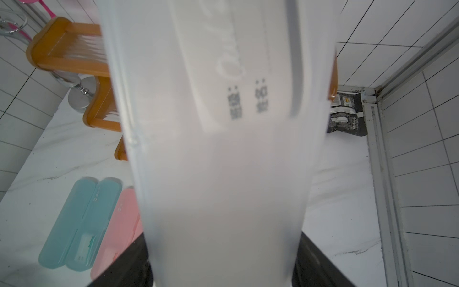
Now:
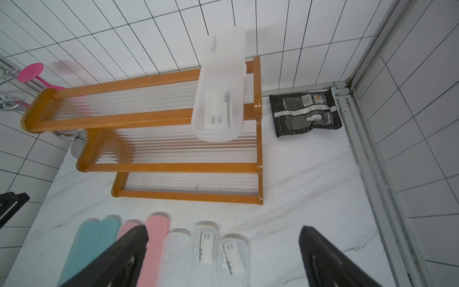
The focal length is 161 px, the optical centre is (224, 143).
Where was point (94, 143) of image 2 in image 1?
[103, 97]
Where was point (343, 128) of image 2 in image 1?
[365, 137]
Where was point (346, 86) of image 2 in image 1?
[373, 94]
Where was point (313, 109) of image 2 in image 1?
[340, 110]
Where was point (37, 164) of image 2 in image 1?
[27, 106]
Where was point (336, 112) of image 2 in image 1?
[362, 118]
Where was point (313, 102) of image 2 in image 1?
[342, 104]
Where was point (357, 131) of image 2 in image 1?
[375, 142]
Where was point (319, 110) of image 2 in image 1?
[346, 113]
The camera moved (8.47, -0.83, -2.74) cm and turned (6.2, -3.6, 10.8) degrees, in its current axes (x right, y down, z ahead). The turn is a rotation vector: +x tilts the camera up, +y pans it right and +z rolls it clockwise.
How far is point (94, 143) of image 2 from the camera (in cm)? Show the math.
Match in image 1: (103, 97)
Lens distortion: small
With the camera's turn undone = (103, 97) rotated by (-6.2, 3.6, -10.8) degrees = (116, 138)
Disparity in x = 116 - 94 = 22 px
Pixels from centre = 116 - 224 = -108 px
Depth = (focal length * move right - pixels from centre * move ahead) / disparity = (161 * 8.47 - (-108) * (-2.74)) / 22 = (1363.67 - 295.92) / 22 = 1067.75 / 22 = 48.5 cm
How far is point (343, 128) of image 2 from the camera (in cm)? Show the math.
Match in image 1: (365, 137)
Lens distortion: small
With the camera's turn undone = (365, 137) rotated by (-6.2, 3.6, -10.8) degrees = (380, 126)
Disparity in x = 380 - 343 = 37 px
Pixels from centre = 380 - 224 = 156 px
Depth = (focal length * move right - pixels from centre * move ahead) / disparity = (161 * 8.47 - 156 * (-2.74)) / 37 = (1363.67 - (-427.44)) / 37 = 1791.11 / 37 = 48.4 cm
